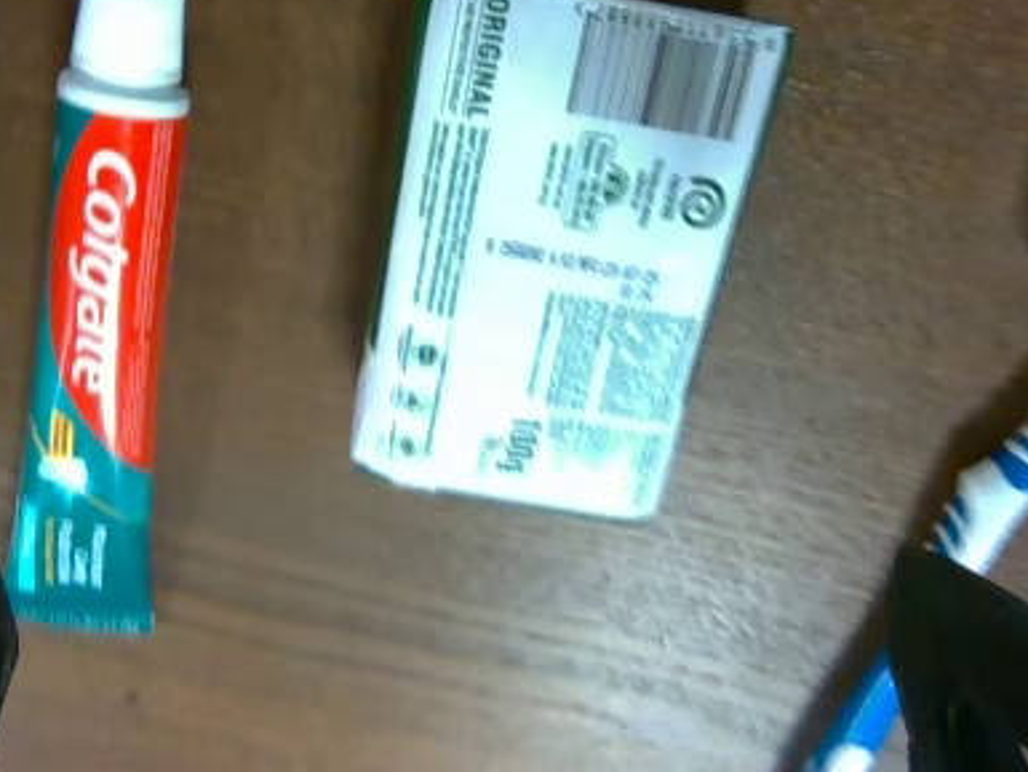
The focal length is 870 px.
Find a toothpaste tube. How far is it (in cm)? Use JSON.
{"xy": [81, 516], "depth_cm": 17.6}
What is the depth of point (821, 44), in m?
0.149
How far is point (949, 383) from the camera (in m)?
0.166
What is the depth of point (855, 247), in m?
0.160
